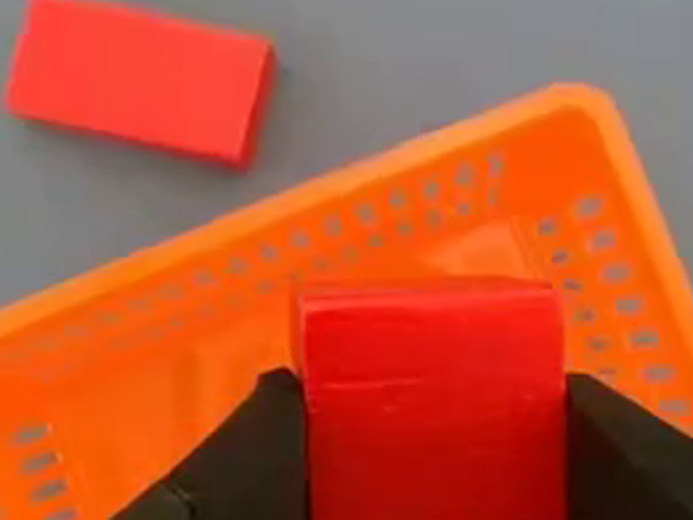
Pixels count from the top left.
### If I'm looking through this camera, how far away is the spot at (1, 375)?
17.9 centimetres

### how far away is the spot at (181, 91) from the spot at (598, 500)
14.8 centimetres

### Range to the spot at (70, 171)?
21.9 centimetres

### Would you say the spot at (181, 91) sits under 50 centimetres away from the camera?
yep

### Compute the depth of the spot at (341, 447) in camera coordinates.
9.3 centimetres

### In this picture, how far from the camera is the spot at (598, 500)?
8.5 centimetres

